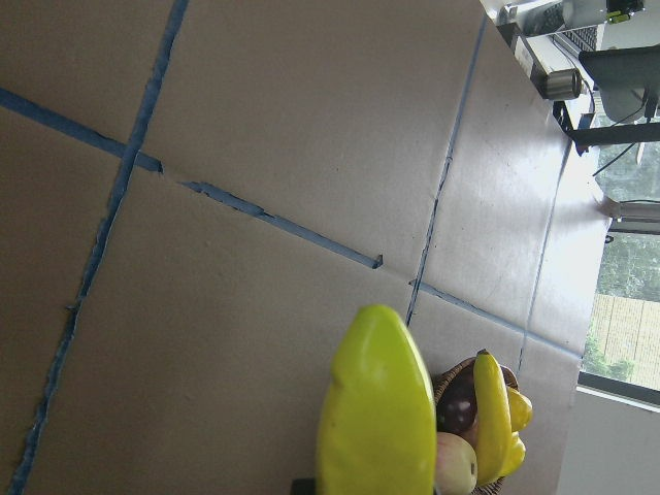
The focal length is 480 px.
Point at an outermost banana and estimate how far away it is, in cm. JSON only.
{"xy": [493, 435], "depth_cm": 61.8}
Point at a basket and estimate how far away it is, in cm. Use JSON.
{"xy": [440, 382], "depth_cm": 62.9}
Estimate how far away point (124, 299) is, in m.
0.34
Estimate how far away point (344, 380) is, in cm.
24.2
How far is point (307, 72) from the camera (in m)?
0.45
